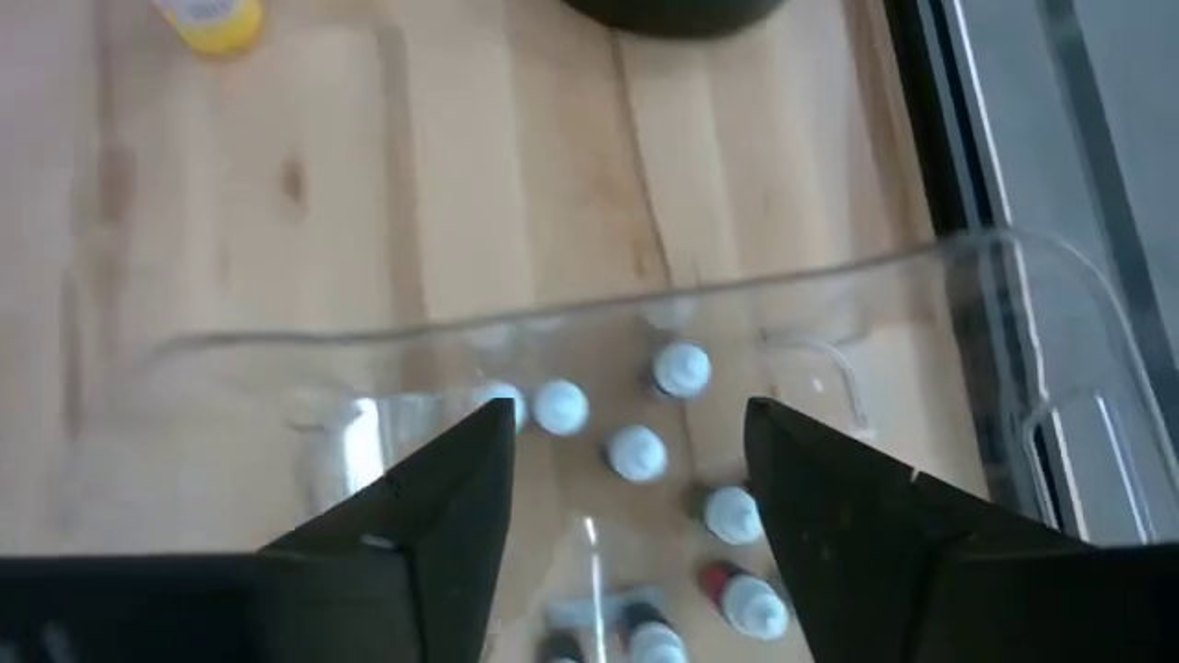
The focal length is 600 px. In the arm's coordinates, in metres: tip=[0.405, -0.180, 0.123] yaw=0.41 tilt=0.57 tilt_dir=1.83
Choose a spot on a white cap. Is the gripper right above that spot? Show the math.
White cap: at (559, 402)
Spot straight below the gripper: (582, 442)
Offset right in the picture ≈ -0.011 m
Offset up in the picture ≈ 0.012 m
Picture right, in the arm's axes = (cos(yaw), sin(yaw)) = (cos(0.41), sin(0.41)) = (0.917, 0.399)
Picture up, in the arm's axes = (-sin(yaw), cos(yaw)) = (-0.399, 0.917)
Move = offset right * picture right + offset up * picture up = -0.011 * (0.917, 0.399) + 0.012 * (-0.399, 0.917) = (-0.015, 0.007) m
New position = tip + move = (0.405, -0.180) + (-0.015, 0.007) = (0.390, -0.173) m
Length of the move = sqrt((-0.015)^2 + 0.007^2) = 0.017 m
Lined up (within 0.02 m)? 0.017 < 0.02, so yes
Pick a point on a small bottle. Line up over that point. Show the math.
Small bottle: at (743, 595)
Spot straight below the gripper: (582, 442)
Offset right in the picture ≈ 0.051 m
Offset up in the picture ≈ -0.051 m
Picture right, in the arm's axes = (cos(yaw), sin(yaw)) = (cos(0.41), sin(0.41)) = (0.917, 0.399)
Picture up, in the arm's axes = (-sin(yaw), cos(yaw)) = (-0.399, 0.917)
Move = offset right * picture right + offset up * picture up = 0.051 * (0.917, 0.399) + (-0.051) * (-0.399, 0.917) = (0.067, -0.026) m
New position = tip + move = (0.405, -0.180) + (0.067, -0.026) = (0.472, -0.206) m
Length of the move = sqrt(0.067^2 + (-0.026)^2) = 0.072 m
Already lined up (within 0.02 m)? 0.072 >= 0.02, so no
